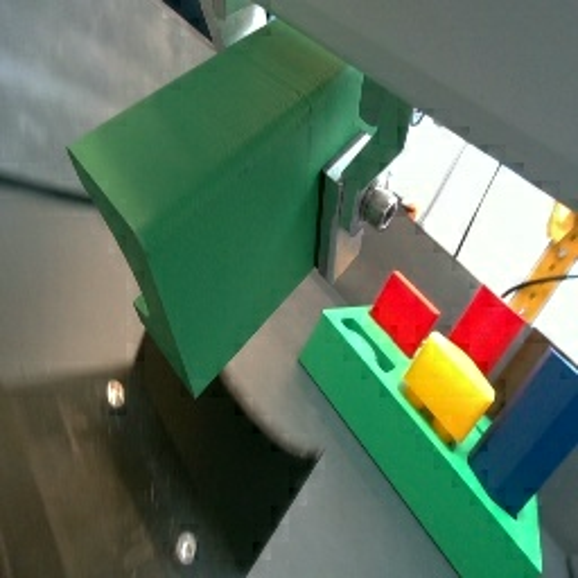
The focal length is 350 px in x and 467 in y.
sensor-to-spot at (89,208) distance: 33.3 cm
distance from camera to the spot at (116,561): 14.8 cm
the spot at (387,463) depth value: 31.9 cm
depth at the spot at (129,80): 38.6 cm
the spot at (502,482) observed depth: 28.5 cm
